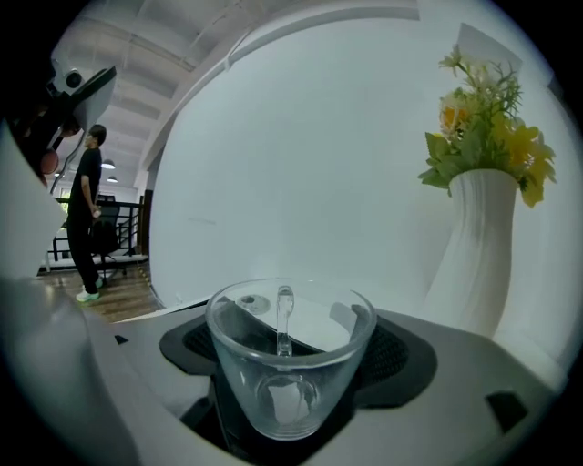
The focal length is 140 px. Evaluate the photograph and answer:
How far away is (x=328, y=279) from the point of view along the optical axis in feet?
0.921

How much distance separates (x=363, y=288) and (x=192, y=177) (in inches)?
32.73

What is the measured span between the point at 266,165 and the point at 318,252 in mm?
277

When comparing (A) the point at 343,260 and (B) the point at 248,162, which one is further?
(B) the point at 248,162

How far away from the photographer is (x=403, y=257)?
21.5 cm

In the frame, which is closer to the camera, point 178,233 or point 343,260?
point 343,260

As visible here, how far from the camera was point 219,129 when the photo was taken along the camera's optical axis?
49.4cm

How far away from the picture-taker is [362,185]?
0.251 meters

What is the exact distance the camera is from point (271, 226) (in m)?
0.350

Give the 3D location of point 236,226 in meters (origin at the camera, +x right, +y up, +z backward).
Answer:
(-0.173, 0.028, -0.412)

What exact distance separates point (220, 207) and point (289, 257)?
316 millimetres

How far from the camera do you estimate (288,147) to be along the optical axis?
1.081 ft

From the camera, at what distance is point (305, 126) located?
30.7cm

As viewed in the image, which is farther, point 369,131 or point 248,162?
point 248,162

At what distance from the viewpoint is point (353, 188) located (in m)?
0.259

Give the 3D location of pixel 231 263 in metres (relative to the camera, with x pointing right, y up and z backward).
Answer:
(-0.195, -0.092, -0.423)

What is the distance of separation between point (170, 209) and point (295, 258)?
0.939m

